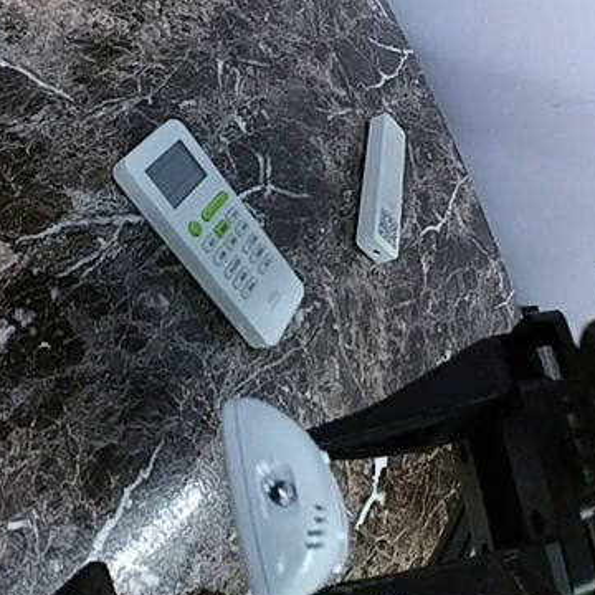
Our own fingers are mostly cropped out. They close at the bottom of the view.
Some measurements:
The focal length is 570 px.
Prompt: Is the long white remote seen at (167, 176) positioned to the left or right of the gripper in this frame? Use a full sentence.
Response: For alignment with the long white remote seen at (167, 176), the direction of travel is left.

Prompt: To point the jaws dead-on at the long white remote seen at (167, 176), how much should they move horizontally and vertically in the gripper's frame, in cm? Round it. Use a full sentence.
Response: To center the long white remote seen at (167, 176) on the tool axis, the gripper moves 7 cm left and 2 cm up.

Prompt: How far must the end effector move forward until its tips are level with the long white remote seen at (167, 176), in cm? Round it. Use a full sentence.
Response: The approach depth from the fingertips to the long white remote seen at (167, 176) is about 23 cm.

